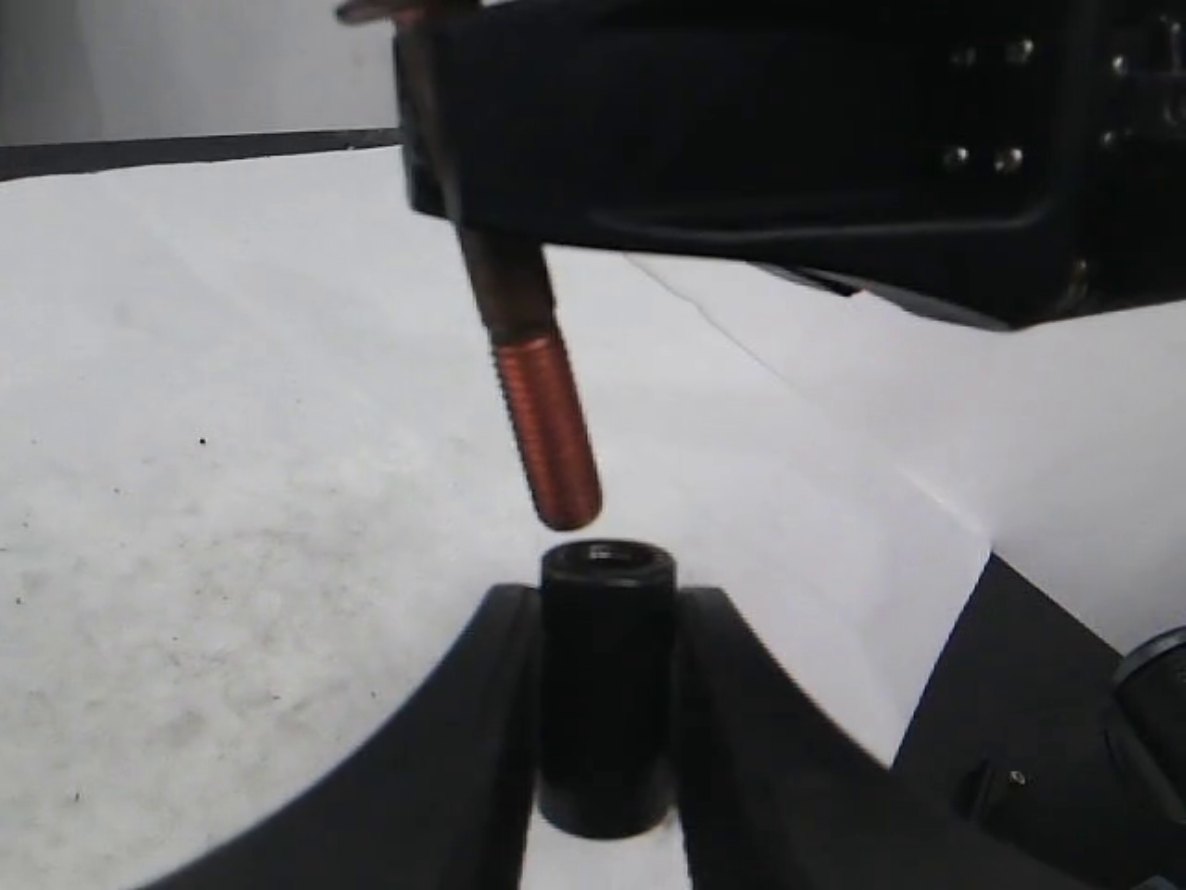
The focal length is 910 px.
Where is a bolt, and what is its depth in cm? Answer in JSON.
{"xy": [540, 397], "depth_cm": 11.4}
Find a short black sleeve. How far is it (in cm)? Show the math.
Location: (606, 712)
Edge pixels: (608, 540), (608, 839)
Size in pixels = 839 - 540 = 299 px
Real size ≈ 3.4 cm
Distance = focal length * real size / size in pixels = 910 * 3.4 / 299 = 10.3 cm
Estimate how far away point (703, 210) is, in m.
0.103
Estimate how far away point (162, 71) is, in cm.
111.5
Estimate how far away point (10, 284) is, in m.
0.480
